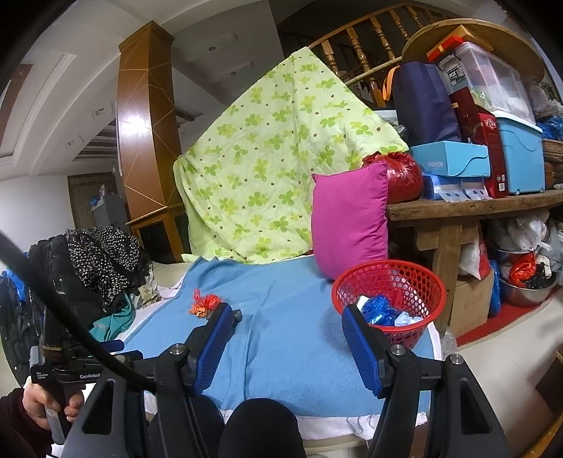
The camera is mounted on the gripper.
Prompt: How far does the spot at pixel (245, 394) lie from the point of view of this shot?
Response: 14.9 in.

Prompt: Camera distance of the spot at pixel (267, 223)?
Response: 51.5 in.

Prompt: Kindly provide the distance between the spot at pixel (245, 394) and the spot at pixel (279, 68).
Response: 68.2 in.

